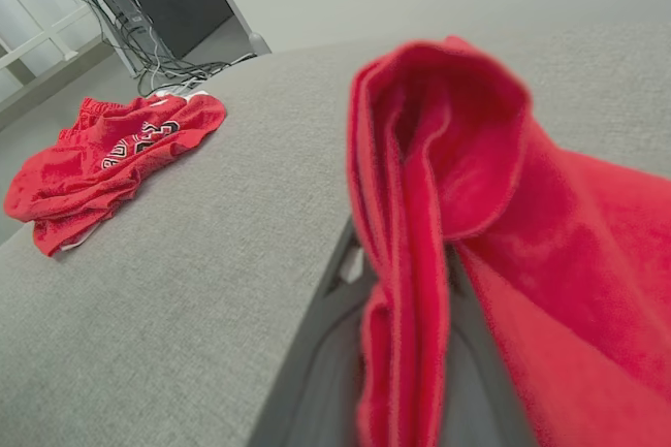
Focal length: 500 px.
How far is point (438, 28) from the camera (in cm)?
76.7
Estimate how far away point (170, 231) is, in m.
0.32
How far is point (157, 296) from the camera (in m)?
0.27
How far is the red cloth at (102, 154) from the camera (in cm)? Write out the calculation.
Real size: about 15.2 cm
Edge pixels: (22, 221), (172, 96)
Apparent size = sqrt((172 - 22)^2 + (221 - 96)^2) = 195 px
Distance = focal length * real size / apparent size = 500 * 15.2 / 195 = 39.0 cm
